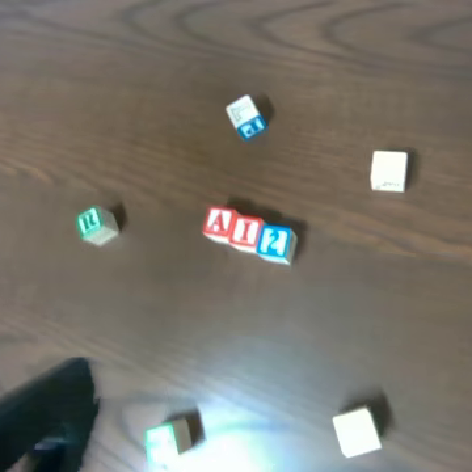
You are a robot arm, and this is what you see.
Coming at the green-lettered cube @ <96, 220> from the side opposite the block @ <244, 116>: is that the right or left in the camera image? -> left
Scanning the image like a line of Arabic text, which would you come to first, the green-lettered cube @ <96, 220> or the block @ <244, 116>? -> the block
